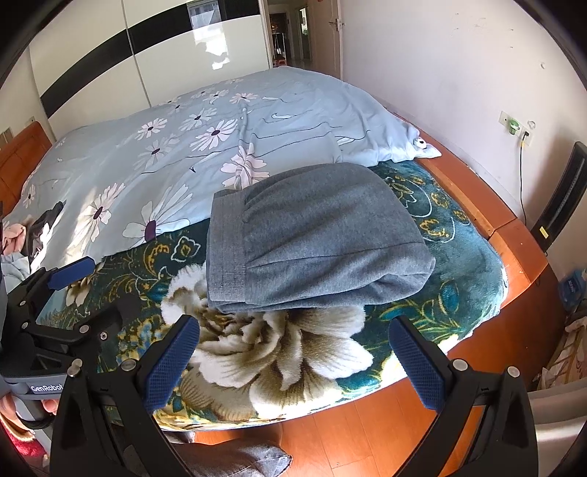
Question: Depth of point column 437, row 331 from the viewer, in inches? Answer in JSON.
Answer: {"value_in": 8.6}

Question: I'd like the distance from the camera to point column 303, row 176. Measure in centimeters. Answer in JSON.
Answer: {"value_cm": 27.1}

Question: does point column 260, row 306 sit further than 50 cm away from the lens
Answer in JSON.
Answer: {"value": false}

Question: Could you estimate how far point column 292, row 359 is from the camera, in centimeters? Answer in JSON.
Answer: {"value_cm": 22.4}

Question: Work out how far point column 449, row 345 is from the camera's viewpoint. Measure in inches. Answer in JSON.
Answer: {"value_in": 8.7}

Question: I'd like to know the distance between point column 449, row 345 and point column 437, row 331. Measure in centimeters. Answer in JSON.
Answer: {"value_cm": 3.8}

